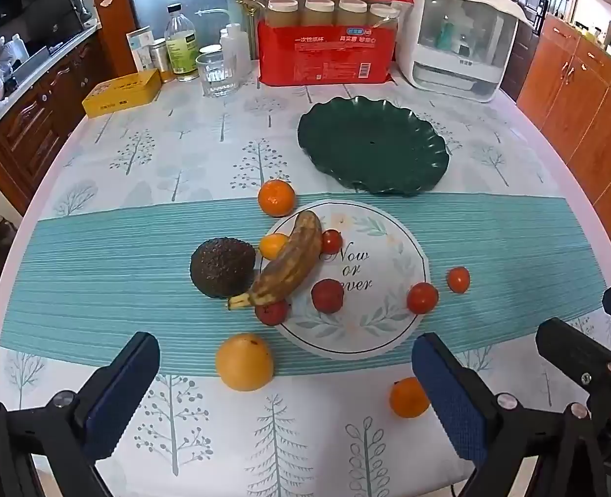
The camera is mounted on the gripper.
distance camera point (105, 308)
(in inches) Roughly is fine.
12
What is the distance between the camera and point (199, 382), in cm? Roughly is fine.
27
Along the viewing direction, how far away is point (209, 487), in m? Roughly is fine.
0.21
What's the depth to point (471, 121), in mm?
541
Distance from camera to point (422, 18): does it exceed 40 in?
no
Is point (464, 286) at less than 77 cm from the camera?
yes
